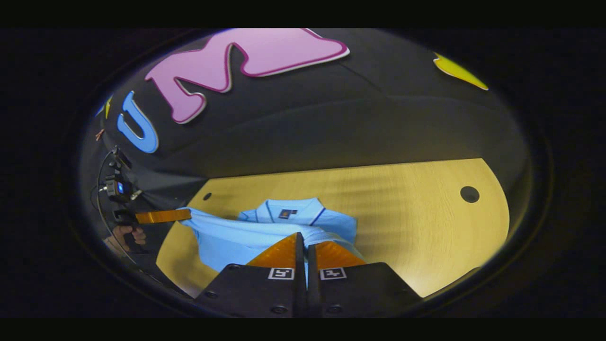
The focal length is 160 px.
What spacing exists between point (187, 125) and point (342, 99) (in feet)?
1.129

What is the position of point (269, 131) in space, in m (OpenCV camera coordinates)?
(-0.072, -0.101, 0.301)

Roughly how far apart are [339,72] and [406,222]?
32.3 cm

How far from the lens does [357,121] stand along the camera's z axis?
0.817 feet

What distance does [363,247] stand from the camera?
0.237m

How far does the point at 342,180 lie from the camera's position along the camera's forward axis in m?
0.401

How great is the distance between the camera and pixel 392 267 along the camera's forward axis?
179 millimetres

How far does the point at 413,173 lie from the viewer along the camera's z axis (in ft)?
1.060

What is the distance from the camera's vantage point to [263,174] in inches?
21.46

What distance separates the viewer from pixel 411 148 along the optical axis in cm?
28.8

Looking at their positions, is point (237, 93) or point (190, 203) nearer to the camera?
point (237, 93)

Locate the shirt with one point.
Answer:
(227, 239)

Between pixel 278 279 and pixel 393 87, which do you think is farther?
pixel 393 87

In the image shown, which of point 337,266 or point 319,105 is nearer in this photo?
point 337,266

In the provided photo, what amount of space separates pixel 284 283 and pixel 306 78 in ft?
0.837

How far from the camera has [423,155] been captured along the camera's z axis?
30.1 centimetres

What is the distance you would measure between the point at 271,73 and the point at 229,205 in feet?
1.555

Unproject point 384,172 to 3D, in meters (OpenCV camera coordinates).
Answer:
(0.217, -0.006, 0.366)
